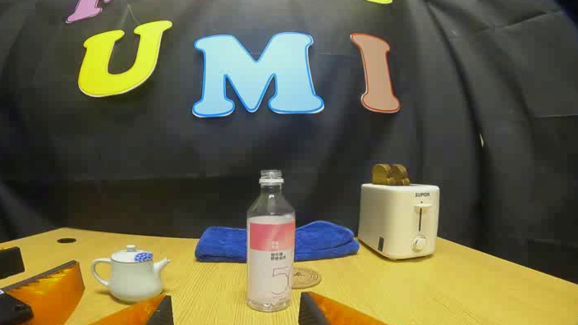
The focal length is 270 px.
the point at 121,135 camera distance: 59.1 centimeters.
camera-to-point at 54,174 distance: 55.1 centimeters.
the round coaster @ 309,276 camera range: 38.7 centimeters.
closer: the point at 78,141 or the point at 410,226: The point at 410,226.
